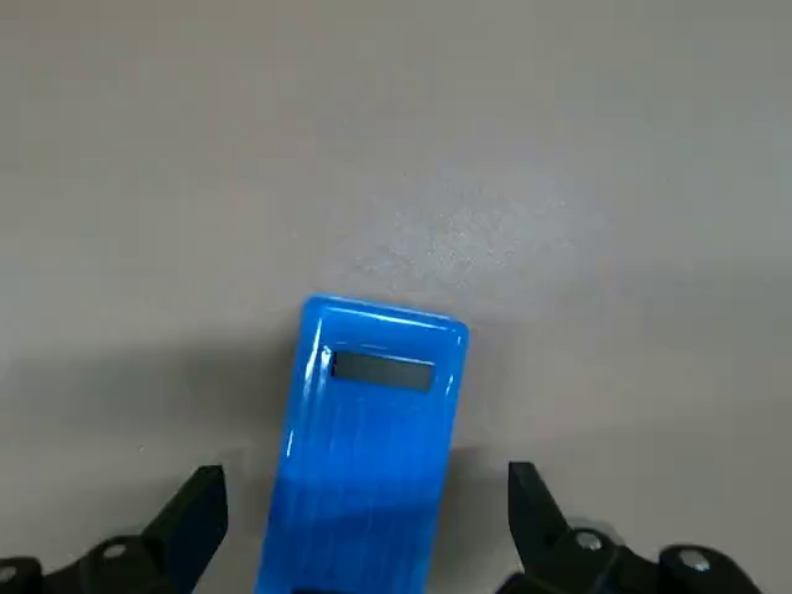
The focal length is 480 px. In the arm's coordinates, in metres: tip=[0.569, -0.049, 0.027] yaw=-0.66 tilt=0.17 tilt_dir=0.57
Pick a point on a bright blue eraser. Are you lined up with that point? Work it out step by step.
Bright blue eraser: at (373, 433)
Going straight down, the gripper lands at: (371, 466)
Error right in the image ≈ 0.000 m
Error up in the image ≈ 0.014 m
Image right, in the arm's axes = (cos(yaw), sin(yaw)) = (cos(-0.66), sin(-0.66)) = (0.790, -0.613)
Image up, in the arm's axes = (-sin(yaw), cos(yaw)) = (0.613, 0.790)
Move = error right × image right + error up × image up = 0.000 × (0.790, -0.613) + 0.014 × (0.613, 0.790) = (0.009, 0.011) m
Goal = tip + move = (0.569, -0.049) + (0.009, 0.011) = (0.578, -0.038) m
Length of the move = √(0.009² + 0.011²) = 0.014 m
Lined up (within 0.02 m)? 0.014 < 0.02, so yes
